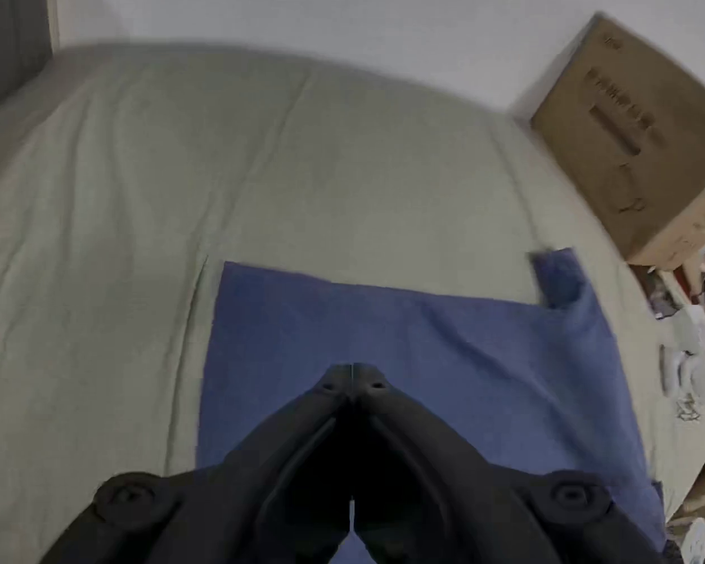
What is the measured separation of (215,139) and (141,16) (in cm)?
52.0

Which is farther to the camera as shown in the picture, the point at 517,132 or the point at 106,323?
the point at 517,132

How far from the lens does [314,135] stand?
1.559 ft

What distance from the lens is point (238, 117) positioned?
1.463 ft

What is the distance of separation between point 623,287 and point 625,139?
0.401 metres

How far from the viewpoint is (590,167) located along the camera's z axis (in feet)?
2.325

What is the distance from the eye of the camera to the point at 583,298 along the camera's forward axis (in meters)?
0.442

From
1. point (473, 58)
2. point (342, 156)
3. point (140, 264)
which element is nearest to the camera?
point (140, 264)

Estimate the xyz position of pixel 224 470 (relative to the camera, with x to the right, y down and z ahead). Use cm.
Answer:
(-2.8, 4.3, 6.0)

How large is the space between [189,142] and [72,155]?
18.1 centimetres

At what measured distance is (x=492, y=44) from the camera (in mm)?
674

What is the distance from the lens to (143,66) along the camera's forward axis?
461 millimetres

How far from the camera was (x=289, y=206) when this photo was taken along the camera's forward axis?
0.379m

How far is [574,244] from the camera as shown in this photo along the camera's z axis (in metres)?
0.559

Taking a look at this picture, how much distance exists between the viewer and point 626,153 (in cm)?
59.0

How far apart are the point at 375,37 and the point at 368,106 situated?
258mm

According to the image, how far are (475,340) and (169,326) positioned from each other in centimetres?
32.6

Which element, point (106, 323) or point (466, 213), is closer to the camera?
point (106, 323)

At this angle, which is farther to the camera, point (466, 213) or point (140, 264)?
point (466, 213)

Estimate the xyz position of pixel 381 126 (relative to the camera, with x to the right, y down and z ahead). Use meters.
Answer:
(0.055, -0.291, 0.552)

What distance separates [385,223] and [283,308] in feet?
0.607

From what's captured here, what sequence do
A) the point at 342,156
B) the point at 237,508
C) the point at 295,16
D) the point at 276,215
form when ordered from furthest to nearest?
the point at 295,16
the point at 342,156
the point at 276,215
the point at 237,508

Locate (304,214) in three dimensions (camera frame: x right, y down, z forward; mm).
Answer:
(-58, -81, 380)
